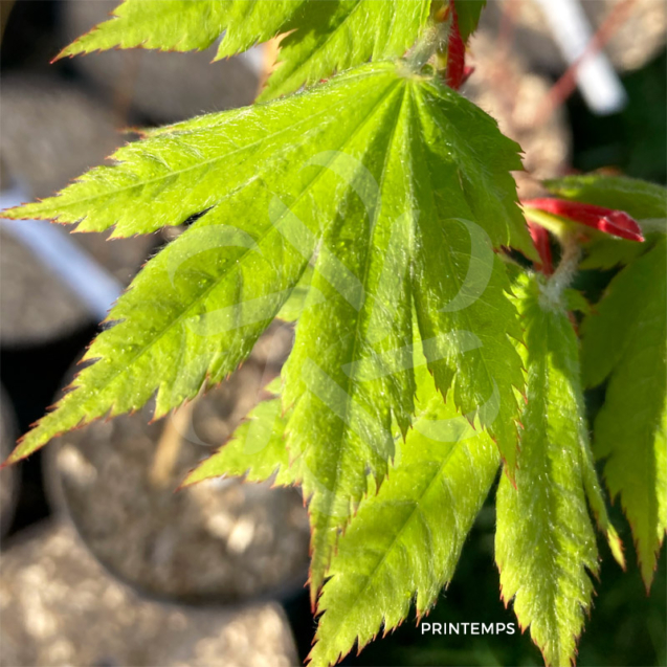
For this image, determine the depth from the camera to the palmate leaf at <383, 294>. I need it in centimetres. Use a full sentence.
The palmate leaf at <383, 294> is at a depth of 11.1cm.
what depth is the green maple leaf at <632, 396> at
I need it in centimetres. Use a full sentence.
In camera coordinates, the green maple leaf at <632, 396> has a depth of 12.5cm.
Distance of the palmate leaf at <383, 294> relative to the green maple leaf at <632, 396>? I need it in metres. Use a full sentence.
Between the green maple leaf at <632, 396> and the palmate leaf at <383, 294>, the distance is 0.039m.
